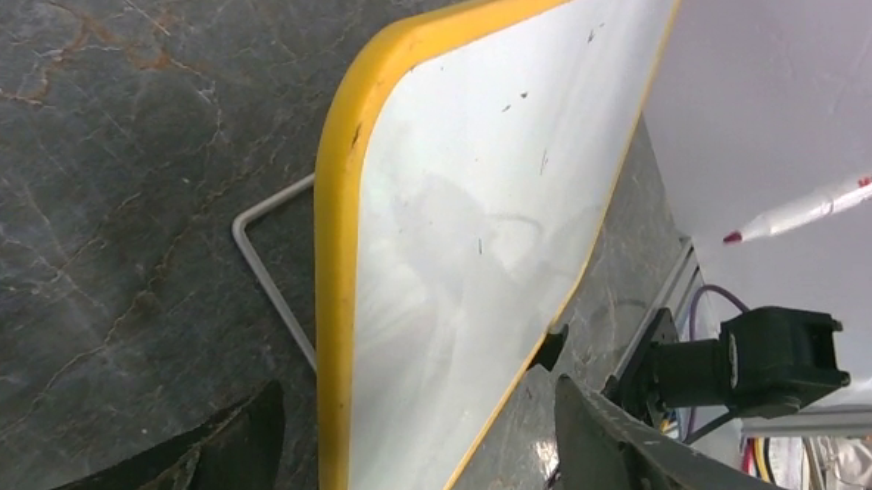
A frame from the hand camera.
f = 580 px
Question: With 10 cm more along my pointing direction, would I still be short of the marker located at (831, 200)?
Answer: No

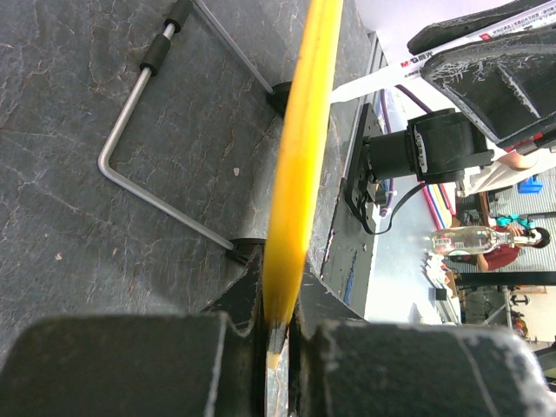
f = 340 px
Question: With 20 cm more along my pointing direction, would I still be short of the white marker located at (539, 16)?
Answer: No

